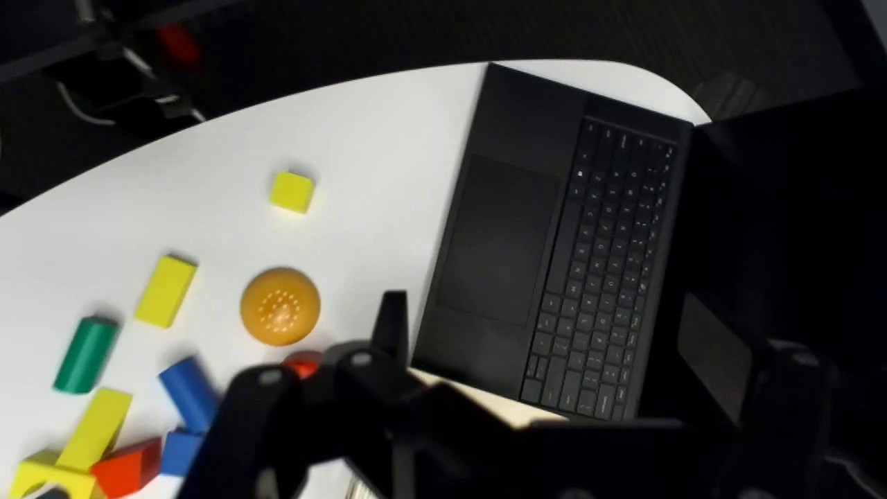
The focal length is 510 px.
Where in 3D space is the orange dome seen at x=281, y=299, relative to the camera? Use the camera axes x right, y down, z forward and give the answer in centimeters. (-14.7, 4.2, 45.0)
